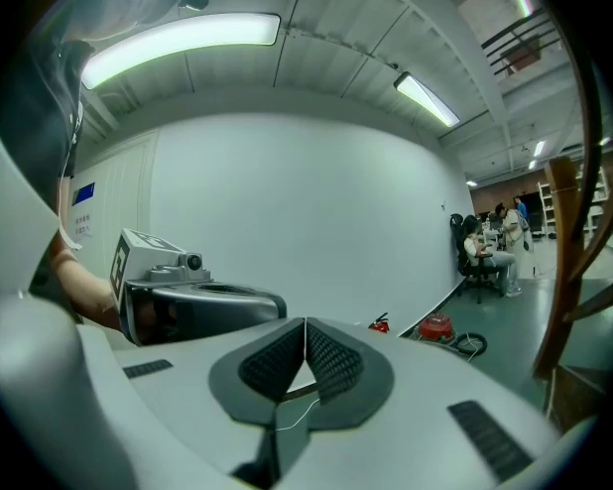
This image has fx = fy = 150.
am i right that the point at (x=312, y=121) is further from camera than the point at (x=366, y=145)
Reply YES or NO.

NO

am i right that the point at (x=278, y=148) is further from camera than the point at (x=401, y=245)
Reply YES or NO.

NO

am i right that the point at (x=299, y=147) is further from camera than the point at (x=218, y=141)
Reply YES or NO.

YES

